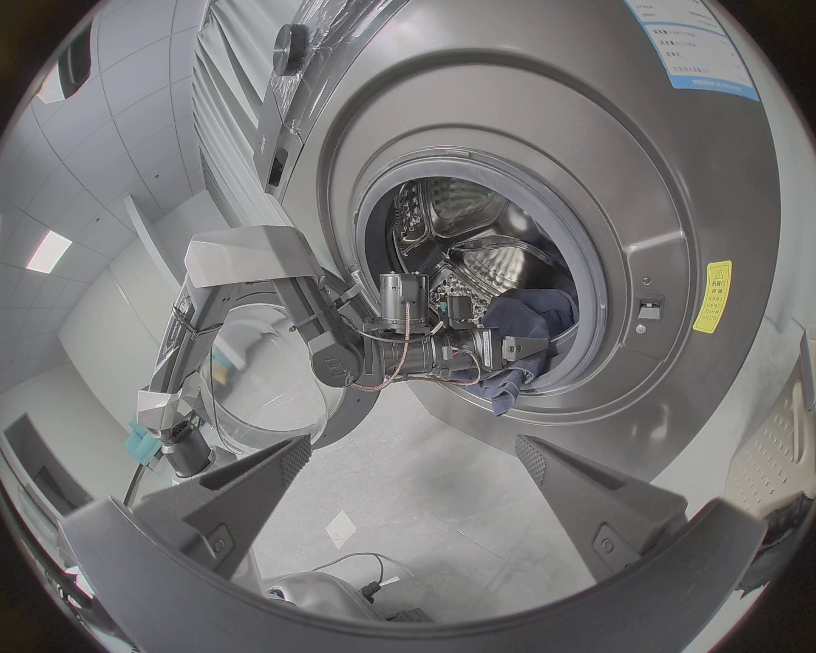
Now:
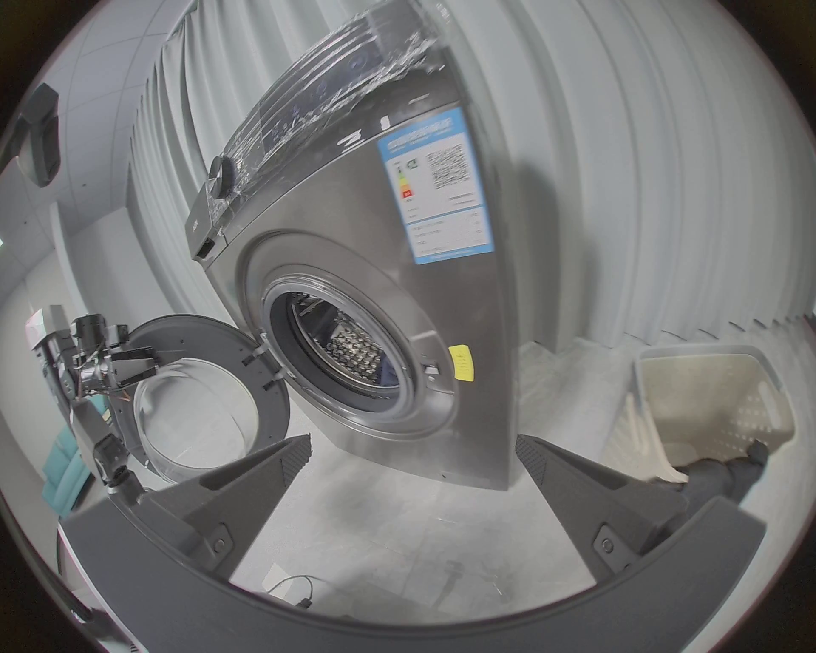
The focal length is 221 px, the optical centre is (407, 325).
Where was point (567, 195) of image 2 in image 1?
out of view
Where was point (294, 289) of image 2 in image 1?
[408, 175]
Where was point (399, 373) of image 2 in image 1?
[588, 314]
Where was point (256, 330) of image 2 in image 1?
[345, 269]
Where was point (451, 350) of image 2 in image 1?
[710, 270]
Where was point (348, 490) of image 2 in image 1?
[439, 466]
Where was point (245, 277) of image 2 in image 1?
[331, 190]
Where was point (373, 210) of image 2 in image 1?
out of view
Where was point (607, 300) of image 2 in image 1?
out of view
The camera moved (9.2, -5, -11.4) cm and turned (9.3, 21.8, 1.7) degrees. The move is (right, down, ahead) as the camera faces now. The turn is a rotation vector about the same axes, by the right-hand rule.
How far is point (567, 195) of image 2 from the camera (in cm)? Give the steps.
Match in image 1: out of view, so can't triangulate
Estimated depth ≈ 49.7 cm
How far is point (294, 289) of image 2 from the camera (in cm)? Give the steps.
Match in image 1: (408, 175)
Lens distortion: too large to triangulate
Estimated depth ≈ 29.0 cm
